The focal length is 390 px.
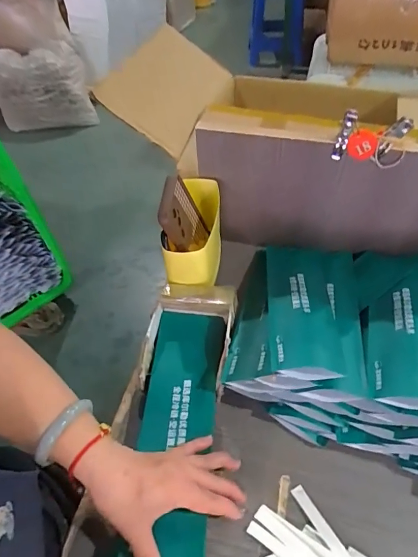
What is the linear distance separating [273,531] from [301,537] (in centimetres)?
2.8

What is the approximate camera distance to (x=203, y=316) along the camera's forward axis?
1.755ft

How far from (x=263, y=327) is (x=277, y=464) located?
15.6 centimetres

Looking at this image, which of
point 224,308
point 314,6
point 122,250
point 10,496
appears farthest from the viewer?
point 314,6

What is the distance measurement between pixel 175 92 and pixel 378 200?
719mm

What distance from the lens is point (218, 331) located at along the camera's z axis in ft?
1.72

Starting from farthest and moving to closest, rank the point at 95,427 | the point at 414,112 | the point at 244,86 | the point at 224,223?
1. the point at 244,86
2. the point at 414,112
3. the point at 224,223
4. the point at 95,427

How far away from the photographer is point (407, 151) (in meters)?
0.47

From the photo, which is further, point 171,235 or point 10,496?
point 171,235

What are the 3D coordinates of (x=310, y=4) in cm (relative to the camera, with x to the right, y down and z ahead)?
(59.1, -159.9, 230.2)

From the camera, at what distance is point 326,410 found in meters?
0.42

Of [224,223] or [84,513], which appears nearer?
[84,513]

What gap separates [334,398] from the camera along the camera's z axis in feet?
1.33

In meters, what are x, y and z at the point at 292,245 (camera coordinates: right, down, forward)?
(0.134, -0.053, 0.635)

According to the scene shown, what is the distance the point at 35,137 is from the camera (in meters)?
2.27

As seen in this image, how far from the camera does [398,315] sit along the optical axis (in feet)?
1.55

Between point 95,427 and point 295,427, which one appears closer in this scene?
point 95,427

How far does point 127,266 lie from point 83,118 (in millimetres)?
1146

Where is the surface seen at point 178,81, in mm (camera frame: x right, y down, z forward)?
(-77, -492, 987)

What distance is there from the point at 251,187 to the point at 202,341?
0.778 ft

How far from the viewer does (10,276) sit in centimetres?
129.0

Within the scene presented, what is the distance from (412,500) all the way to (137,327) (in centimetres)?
110.1

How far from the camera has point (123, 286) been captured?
1435 mm
